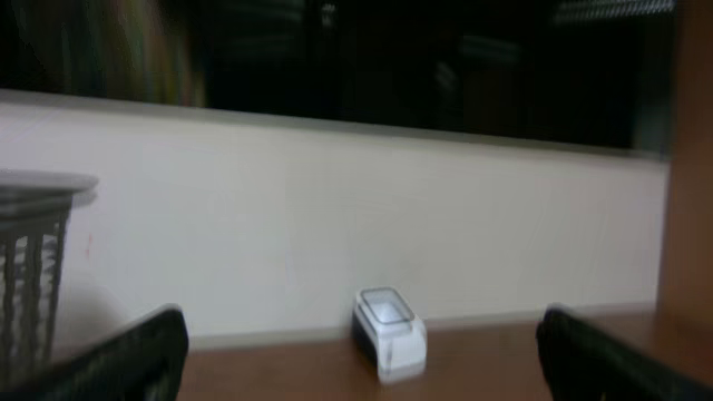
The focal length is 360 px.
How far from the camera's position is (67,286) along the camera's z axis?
1.692 ft

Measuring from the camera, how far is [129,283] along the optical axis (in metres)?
0.541

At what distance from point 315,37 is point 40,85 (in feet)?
1.336

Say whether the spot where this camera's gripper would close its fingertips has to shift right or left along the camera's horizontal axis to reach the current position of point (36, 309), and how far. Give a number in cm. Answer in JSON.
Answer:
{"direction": "left", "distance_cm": 31.7}

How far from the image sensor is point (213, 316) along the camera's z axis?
0.589 metres

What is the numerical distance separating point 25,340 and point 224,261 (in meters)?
0.268

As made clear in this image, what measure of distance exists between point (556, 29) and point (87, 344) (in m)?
1.038

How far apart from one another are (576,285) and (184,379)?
82.3cm

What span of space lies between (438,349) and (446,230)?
218 mm

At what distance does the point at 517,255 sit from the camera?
2.518 ft

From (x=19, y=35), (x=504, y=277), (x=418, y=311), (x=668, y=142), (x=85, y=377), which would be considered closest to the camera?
(x=85, y=377)

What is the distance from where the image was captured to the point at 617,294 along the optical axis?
88.3cm

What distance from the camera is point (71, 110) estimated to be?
49.1 centimetres

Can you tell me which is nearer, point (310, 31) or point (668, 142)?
point (310, 31)

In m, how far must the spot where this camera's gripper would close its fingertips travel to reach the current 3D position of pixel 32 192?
0.418

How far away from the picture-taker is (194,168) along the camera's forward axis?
21.54 inches

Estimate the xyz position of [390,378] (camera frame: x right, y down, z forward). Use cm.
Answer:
(4.5, 25.5, 52.0)

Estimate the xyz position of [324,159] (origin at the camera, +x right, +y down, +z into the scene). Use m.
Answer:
(-0.058, -0.069, 0.608)

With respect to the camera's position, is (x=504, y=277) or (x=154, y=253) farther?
(x=504, y=277)

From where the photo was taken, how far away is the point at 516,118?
76.0cm

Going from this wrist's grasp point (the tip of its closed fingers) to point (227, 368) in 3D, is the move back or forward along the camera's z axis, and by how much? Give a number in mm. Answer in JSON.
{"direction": "forward", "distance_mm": 414}

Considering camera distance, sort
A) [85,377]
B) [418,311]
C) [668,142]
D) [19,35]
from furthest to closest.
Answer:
[668,142], [418,311], [19,35], [85,377]

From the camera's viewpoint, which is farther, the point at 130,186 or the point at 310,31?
the point at 310,31

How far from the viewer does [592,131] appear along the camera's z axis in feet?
2.714

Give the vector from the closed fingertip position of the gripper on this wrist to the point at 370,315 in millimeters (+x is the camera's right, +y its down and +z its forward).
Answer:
(18, 142, 459)

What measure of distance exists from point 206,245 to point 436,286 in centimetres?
43.0

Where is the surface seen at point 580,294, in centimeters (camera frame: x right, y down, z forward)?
(52.3, 22.0, 84.6)
